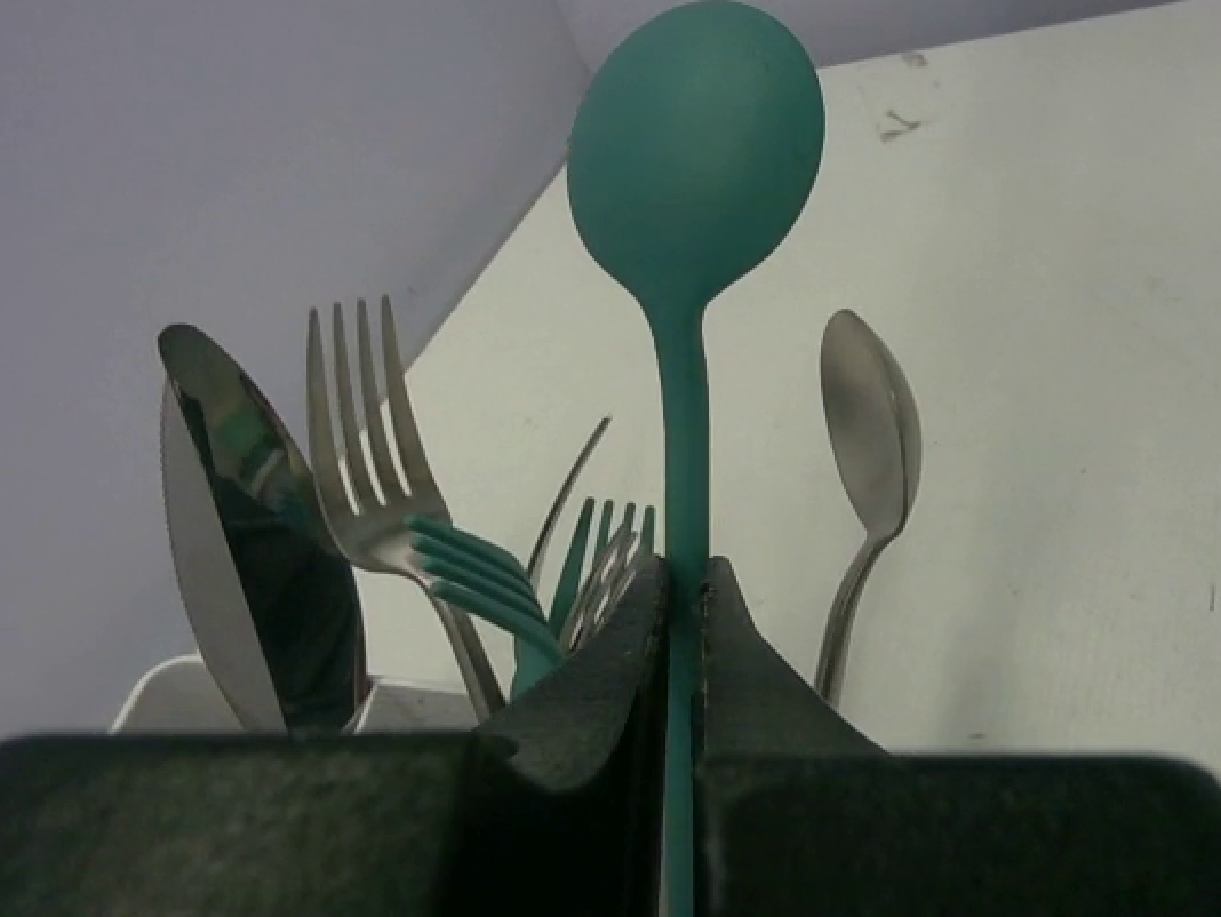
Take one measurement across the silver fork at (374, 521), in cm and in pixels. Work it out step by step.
Physical size ≈ 2.4 cm
Opposite edges: (331, 534), (443, 501)
Size in the image = √((443 − 331)² + (534 − 501)²) = 117 px
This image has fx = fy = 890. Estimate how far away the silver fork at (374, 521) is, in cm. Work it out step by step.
Depth = focal length × physical size ÷ size in the image = 890 × 2.4 ÷ 117 = 18.3 cm
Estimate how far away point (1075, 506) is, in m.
0.307
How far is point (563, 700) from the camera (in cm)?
9.0
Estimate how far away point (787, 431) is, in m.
0.382
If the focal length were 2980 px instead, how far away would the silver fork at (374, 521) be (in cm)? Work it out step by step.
Depth = focal length × physical size ÷ size in the image = 2980 × 2.4 ÷ 117 = 61.1 cm
